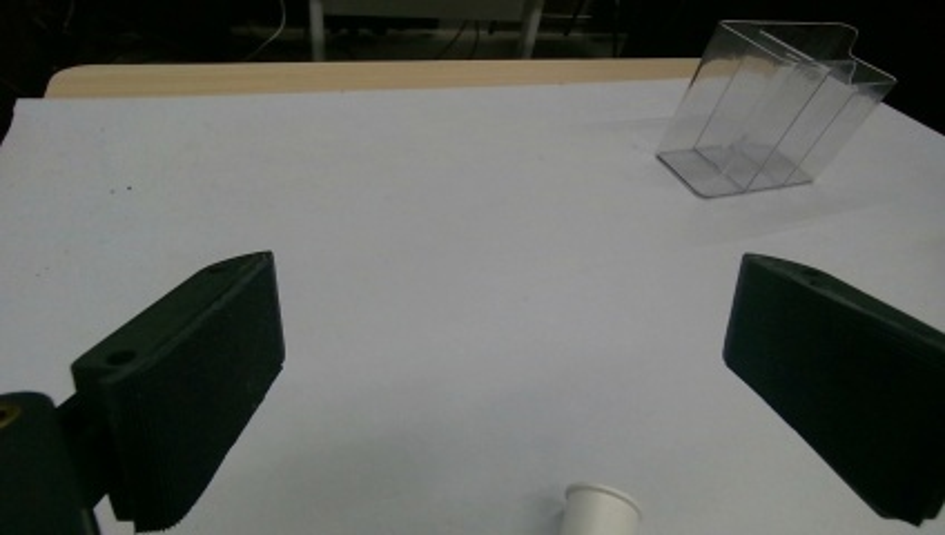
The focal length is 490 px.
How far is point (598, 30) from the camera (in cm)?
225.1
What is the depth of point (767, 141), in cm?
33.5
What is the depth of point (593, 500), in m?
0.159
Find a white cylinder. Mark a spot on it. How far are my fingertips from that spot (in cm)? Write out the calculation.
Where the fingertips would meet: pixel (513, 299), depth ≈ 11.4 cm
White cylinder: pixel (602, 511), depth ≈ 15.7 cm
Forward = object depth − fingertip depth = 15.7 − 11.4 = 4.3 cm
Right of the fingertips ≈ 3.3 cm
Down from the fingertips ≈ 7.2 cm
Total distance = √(forward² + right² + down²) = √(4.3² + 3.3² + 7.2²) = 9.0 cm
